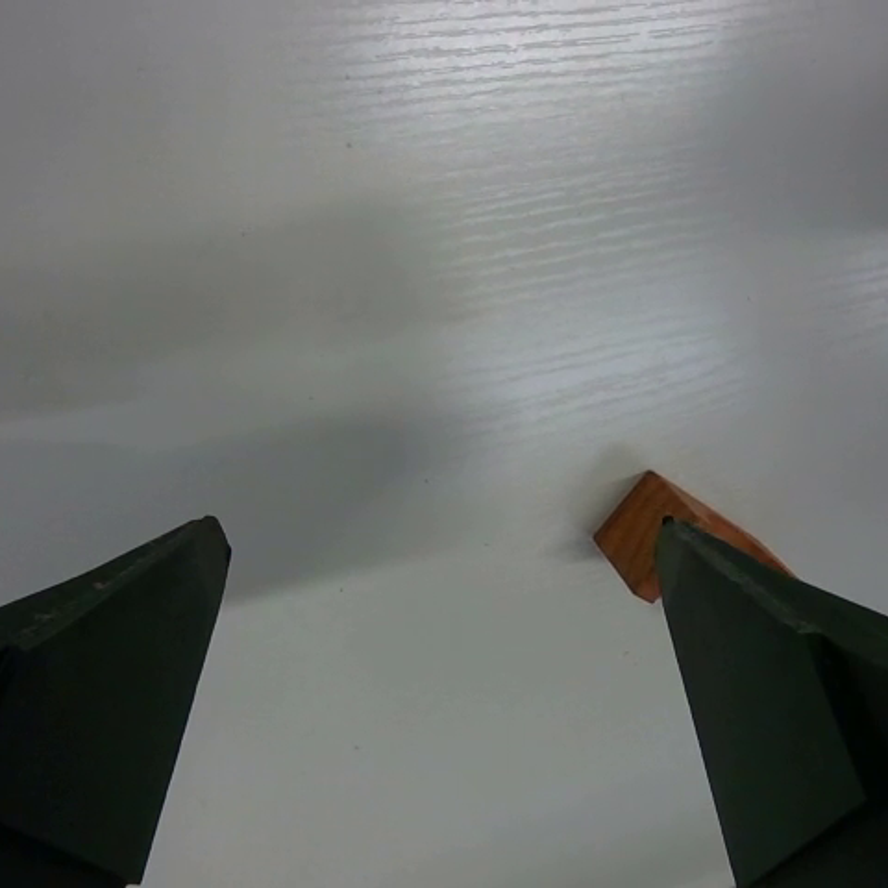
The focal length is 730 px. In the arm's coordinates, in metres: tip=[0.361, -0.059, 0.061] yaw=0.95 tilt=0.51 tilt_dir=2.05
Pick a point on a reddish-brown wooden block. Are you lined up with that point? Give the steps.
Reddish-brown wooden block: pixel (629, 535)
Where the gripper would land: (393, 433)
Error right in the image ≈ 0.070 m
Error up in the image ≈ -0.037 m
Image right, in the arm's axes = (cos(yaw), sin(yaw)) = (cos(0.95), sin(0.95)) = (0.582, 0.813)
Image up, in the arm's axes = (-sin(yaw), cos(yaw)) = (-0.813, 0.582)
Move = error right × image right + error up × image up = 0.070 × (0.582, 0.813) + (-0.037) × (-0.813, 0.582) = (0.071, 0.035) m
New position = tip + move = (0.361, -0.059) + (0.071, 0.035) = (0.432, -0.024) m
Length of the move = √(0.071² + 0.035²) = 0.079 m
Lined up (within 0.02 m)? 0.079 ≥ 0.02, so no
